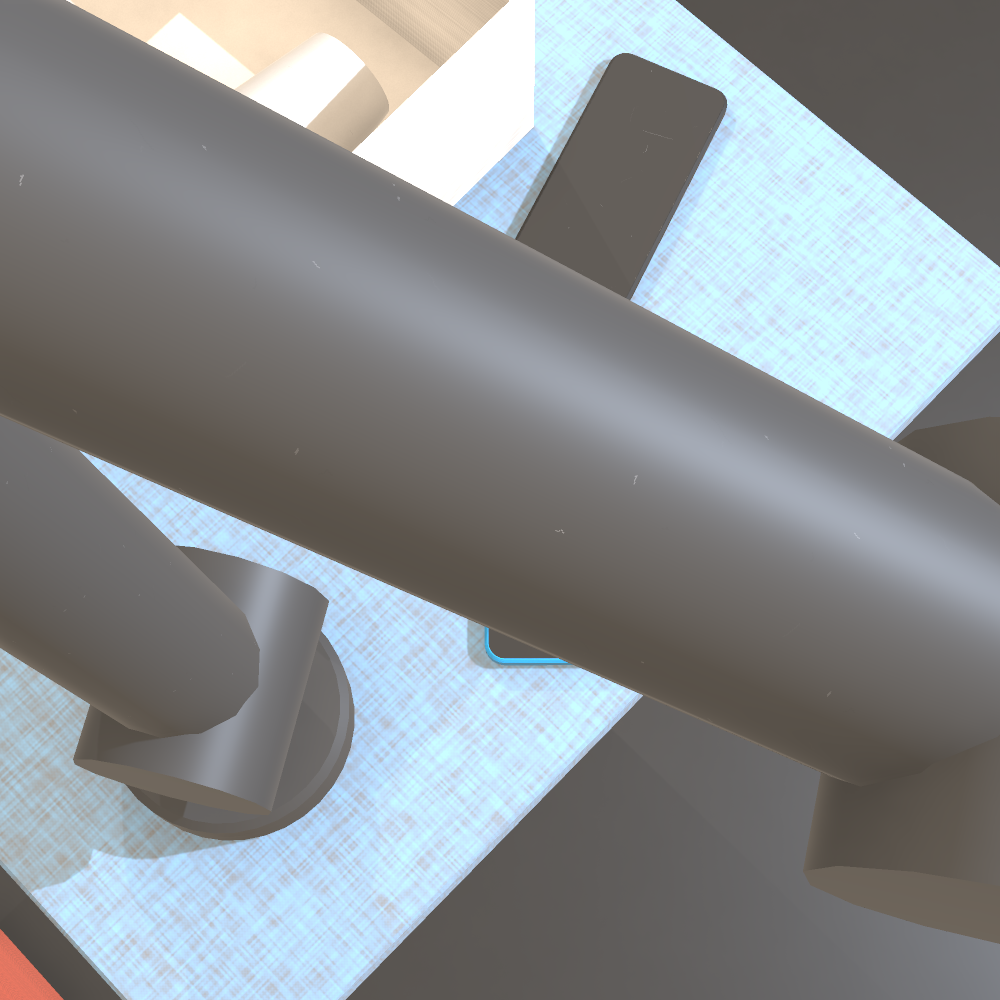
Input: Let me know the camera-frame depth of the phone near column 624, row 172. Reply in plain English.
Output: Roughly 94.2 cm.
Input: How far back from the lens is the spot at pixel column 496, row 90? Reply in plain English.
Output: 88.6 cm from the camera.
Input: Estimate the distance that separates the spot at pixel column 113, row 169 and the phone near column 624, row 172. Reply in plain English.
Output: Best guess: 69.5 cm.
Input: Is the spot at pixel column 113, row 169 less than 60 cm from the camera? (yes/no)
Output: yes
